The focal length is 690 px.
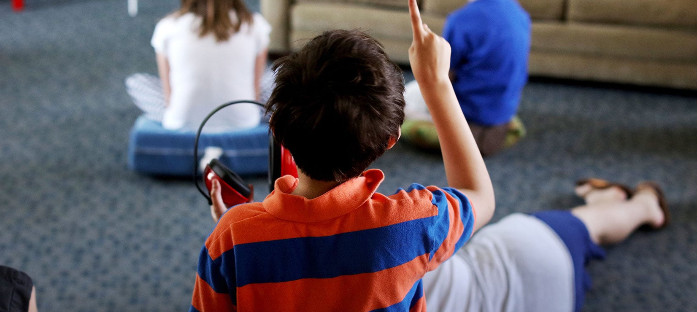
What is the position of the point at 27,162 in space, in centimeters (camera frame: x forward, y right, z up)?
(223, -102, -2)

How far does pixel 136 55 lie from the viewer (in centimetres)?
334

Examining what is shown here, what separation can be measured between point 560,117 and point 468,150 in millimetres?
1972

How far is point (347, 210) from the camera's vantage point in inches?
28.9

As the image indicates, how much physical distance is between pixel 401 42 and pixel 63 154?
4.87 ft

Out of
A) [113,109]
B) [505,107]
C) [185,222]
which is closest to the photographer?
[185,222]

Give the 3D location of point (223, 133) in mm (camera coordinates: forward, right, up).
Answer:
(2064, -371, 68)

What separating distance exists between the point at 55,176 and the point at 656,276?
68.1 inches

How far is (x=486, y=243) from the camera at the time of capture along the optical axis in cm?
140

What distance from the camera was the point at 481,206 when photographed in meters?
0.83

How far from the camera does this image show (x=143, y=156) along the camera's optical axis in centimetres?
206

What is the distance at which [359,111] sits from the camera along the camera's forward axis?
27.3 inches

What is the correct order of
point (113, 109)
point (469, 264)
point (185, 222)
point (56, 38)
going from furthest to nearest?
point (56, 38)
point (113, 109)
point (185, 222)
point (469, 264)

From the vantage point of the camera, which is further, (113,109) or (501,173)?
(113,109)

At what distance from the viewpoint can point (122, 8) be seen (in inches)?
166

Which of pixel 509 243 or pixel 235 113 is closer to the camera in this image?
pixel 509 243

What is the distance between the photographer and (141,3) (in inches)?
172

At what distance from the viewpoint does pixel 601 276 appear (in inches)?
65.4

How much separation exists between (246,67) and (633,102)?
1.63m

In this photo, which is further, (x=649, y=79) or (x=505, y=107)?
(x=649, y=79)

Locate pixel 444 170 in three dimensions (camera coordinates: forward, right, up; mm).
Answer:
(2215, 307, -45)

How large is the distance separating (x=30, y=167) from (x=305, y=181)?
5.66 ft

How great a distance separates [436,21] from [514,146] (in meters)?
0.81
